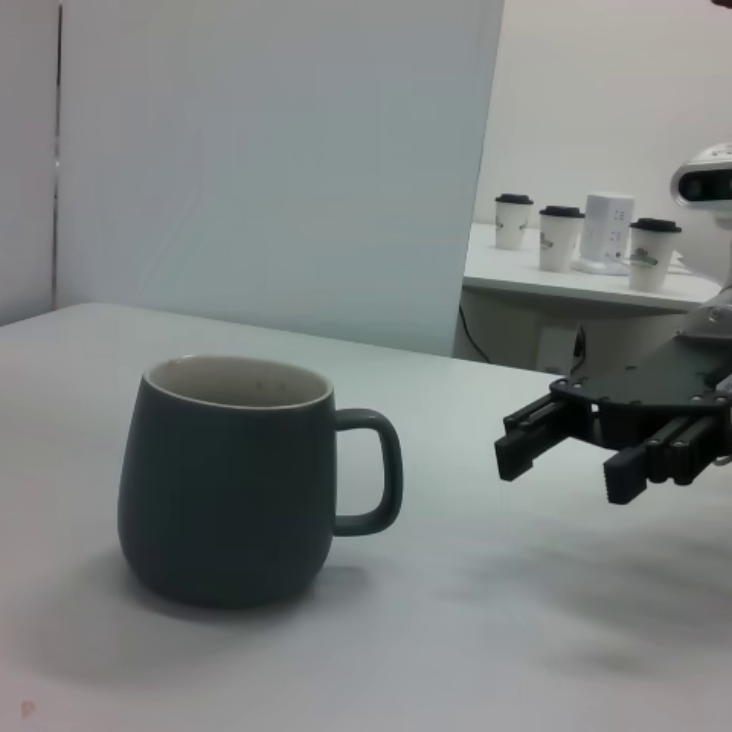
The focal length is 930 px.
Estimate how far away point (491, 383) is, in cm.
76.1
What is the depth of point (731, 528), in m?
0.507
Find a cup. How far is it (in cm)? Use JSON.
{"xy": [227, 522], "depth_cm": 36.4}
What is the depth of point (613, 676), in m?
0.356
